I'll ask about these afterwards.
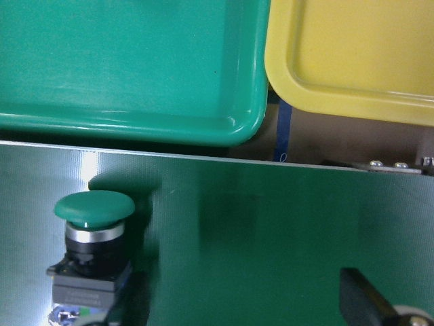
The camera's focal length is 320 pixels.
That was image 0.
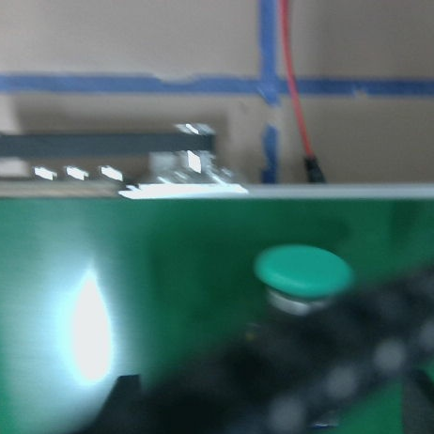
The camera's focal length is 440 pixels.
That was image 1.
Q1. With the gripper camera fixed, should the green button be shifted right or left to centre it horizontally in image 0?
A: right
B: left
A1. A

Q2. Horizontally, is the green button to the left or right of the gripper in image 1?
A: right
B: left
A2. A

